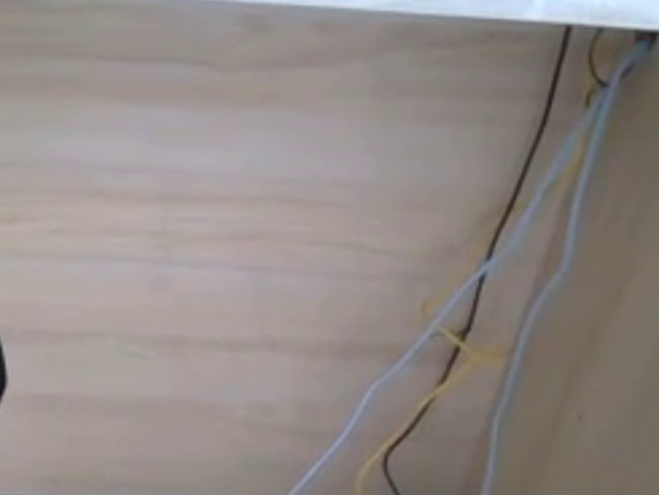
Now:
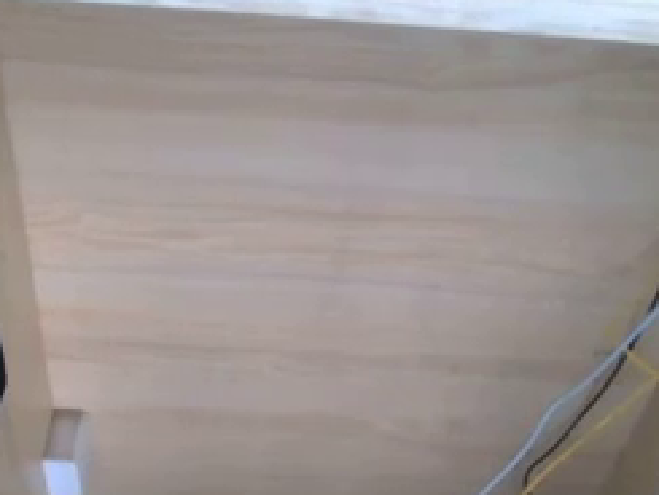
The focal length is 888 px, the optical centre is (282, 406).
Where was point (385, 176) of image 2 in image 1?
[192, 156]
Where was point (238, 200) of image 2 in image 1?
[49, 181]
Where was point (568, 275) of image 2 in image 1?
[394, 257]
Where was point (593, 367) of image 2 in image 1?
[436, 350]
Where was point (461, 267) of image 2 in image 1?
[285, 248]
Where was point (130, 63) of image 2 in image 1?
out of view
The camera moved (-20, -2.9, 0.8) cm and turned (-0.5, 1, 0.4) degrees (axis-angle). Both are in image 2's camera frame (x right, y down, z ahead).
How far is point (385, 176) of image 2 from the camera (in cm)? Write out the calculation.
Match in image 1: (192, 156)
Lens distortion: small
Corrected for the turn = (192, 156) rotated by (0.5, -1, -0.4) degrees = (174, 148)
Disparity in x = 174 - 385 = -211 px
Pixels from centre = 174 - 282 = -108 px
Depth = (focal length * move right - pixels from centre * move ahead) / disparity = (888 * (-20) - (-108) * 0.8) / (-211) = (-17760 - (-86.4)) / (-211) = -17673.6 / (-211) = 83.8 cm
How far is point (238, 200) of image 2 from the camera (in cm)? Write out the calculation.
Match in image 1: (49, 181)
Lens distortion: small
Corrected for the turn = (49, 181) rotated by (0.5, -1, -0.4) degrees = (30, 173)
Disparity in x = 30 - 238 = -208 px
Pixels from centre = 30 - 282 = -252 px
Depth = (focal length * move right - pixels from centre * move ahead) / disparity = (888 * (-20) - (-252) * 0.8) / (-208) = (-17760 - (-201.6)) / (-208) = -17558.4 / (-208) = 84.4 cm
